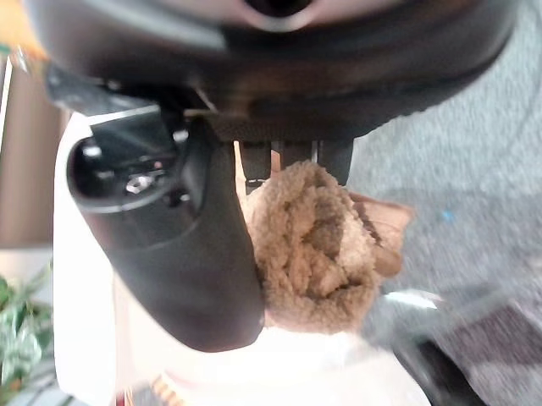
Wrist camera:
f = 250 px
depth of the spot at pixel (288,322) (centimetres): 8.6
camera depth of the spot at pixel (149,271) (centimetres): 6.6
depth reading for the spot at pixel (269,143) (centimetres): 10.6
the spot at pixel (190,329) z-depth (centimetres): 8.3
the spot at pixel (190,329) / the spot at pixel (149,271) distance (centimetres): 2.9
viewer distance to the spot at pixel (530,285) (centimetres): 38.7
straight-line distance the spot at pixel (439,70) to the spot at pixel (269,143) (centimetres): 6.7
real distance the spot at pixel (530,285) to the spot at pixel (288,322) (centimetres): 50.7
